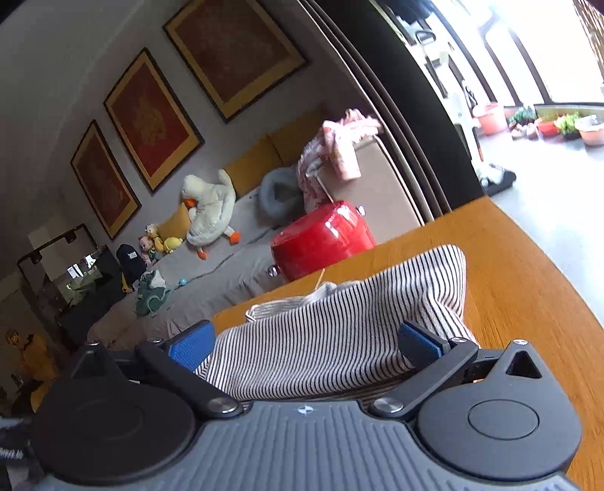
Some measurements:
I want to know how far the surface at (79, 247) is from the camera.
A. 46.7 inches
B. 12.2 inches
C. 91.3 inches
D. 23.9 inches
C
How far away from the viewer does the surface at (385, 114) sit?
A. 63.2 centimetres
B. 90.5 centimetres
B
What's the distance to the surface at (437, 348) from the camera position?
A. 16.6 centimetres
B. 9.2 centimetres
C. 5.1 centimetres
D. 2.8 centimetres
B
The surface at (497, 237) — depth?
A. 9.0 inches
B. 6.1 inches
A
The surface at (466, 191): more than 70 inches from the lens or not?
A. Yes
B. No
B
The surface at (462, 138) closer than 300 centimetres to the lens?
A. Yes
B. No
A
